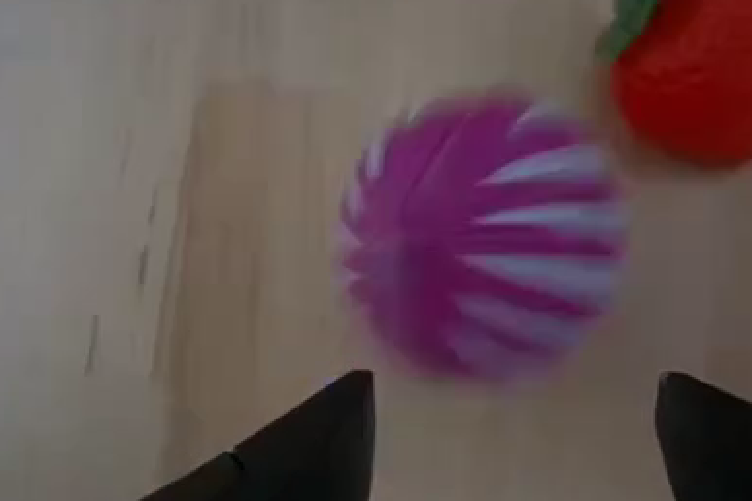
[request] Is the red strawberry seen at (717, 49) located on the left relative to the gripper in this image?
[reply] no
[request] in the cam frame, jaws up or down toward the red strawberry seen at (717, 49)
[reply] up
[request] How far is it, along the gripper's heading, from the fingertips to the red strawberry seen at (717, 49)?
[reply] 2.3 cm
